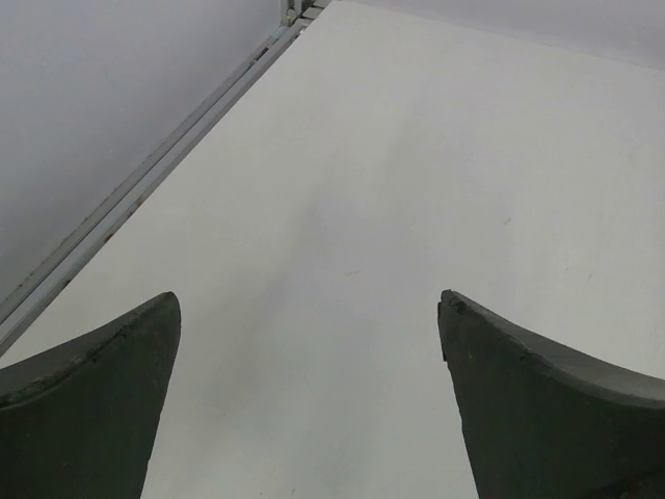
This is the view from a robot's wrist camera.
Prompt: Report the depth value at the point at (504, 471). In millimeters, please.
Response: 103 millimeters

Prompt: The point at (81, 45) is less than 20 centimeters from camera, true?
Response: nope

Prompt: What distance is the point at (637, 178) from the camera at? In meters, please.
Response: 0.352 meters

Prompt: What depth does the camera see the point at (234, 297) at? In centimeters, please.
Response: 27.6 centimeters

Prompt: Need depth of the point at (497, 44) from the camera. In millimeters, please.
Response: 463 millimeters

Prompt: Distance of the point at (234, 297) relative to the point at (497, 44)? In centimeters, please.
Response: 38.2 centimeters

